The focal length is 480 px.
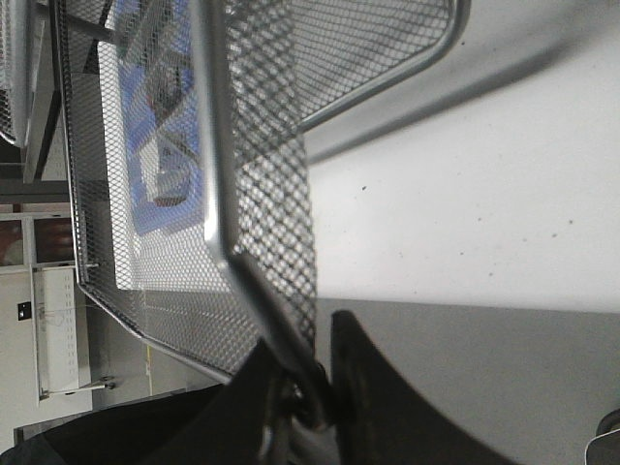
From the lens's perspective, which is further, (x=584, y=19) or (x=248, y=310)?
(x=584, y=19)

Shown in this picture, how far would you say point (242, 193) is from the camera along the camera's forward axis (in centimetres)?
8.3

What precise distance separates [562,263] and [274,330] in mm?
133

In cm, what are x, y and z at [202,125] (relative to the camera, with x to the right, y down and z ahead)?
(-1.7, -1.5, 7.7)

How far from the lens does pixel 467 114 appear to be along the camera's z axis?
0.201 metres

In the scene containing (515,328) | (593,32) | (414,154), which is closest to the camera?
(593,32)

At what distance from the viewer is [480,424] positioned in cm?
21.2

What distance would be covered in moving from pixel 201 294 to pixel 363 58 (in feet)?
0.483

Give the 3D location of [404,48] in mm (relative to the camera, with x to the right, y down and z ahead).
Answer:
(47, -82, 229)

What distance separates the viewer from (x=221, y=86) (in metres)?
0.078

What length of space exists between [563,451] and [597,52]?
145mm

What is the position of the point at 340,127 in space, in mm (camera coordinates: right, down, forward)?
(19, -54, 275)

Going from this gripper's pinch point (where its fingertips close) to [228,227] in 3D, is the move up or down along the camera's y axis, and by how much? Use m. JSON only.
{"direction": "up", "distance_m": 0.031}

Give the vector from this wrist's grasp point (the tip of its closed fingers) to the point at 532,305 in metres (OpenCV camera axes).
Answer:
(0.084, 0.001, 0.070)

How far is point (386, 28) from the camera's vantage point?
237 millimetres

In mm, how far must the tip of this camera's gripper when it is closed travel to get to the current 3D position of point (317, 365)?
25

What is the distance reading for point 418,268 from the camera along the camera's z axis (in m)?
0.231

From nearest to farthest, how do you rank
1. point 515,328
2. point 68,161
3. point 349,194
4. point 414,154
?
point 515,328 < point 414,154 < point 349,194 < point 68,161

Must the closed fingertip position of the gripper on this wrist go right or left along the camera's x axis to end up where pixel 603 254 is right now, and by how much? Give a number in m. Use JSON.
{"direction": "right", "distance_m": 0.096}

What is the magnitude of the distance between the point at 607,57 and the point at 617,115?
19mm

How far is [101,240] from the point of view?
1.038ft

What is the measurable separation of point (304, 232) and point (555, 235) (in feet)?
0.388

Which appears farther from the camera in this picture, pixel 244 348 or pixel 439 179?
pixel 439 179

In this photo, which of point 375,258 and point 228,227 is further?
point 375,258

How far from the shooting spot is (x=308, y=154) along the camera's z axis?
30.8cm

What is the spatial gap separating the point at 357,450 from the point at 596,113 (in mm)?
143

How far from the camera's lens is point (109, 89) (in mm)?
315
